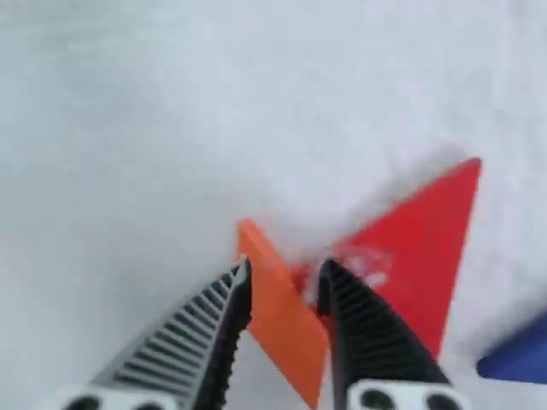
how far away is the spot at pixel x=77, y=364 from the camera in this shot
Somewhere near 17.2 cm.
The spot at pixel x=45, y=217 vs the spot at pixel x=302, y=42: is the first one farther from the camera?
yep
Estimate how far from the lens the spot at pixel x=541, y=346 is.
Roughly 12.2 cm from the viewpoint.
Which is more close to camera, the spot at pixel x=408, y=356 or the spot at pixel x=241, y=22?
The spot at pixel x=408, y=356, it seems.
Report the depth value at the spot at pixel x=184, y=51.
The spot at pixel x=184, y=51 sits about 12.3 cm away.
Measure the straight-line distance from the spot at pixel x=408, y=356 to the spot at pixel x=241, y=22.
Close to 10.2 cm.
